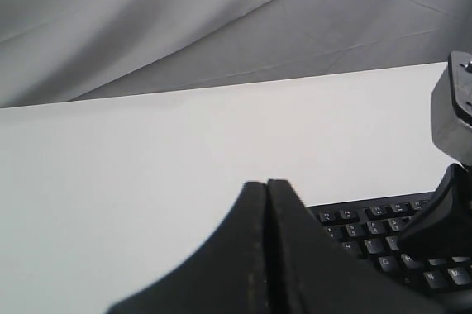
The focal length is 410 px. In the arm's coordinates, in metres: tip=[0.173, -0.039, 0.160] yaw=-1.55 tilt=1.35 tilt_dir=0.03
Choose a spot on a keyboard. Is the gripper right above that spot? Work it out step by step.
Keyboard: at (372, 240)
Going straight down, the gripper lands: below the picture
Offset right in the picture: about 0.083 m
Offset up in the picture: about 0.142 m
Picture right, in the arm's axes = (cos(yaw), sin(yaw)) = (cos(-1.55), sin(-1.55)) = (0.021, -1.000)
Picture up, in the arm's axes = (-sin(yaw), cos(yaw)) = (1.000, 0.021)
Move = offset right * picture right + offset up * picture up = 0.083 * (0.021, -1.000) + 0.142 * (1.000, 0.021) = (0.144, -0.080) m
Goal = tip + move = (0.173, -0.039) + (0.144, -0.080) = (0.317, -0.119) m
Distance to move = sqrt(0.144^2 + (-0.080)^2) = 0.165 m
Lined up (within 0.02 m)? 0.165 >= 0.02, so no
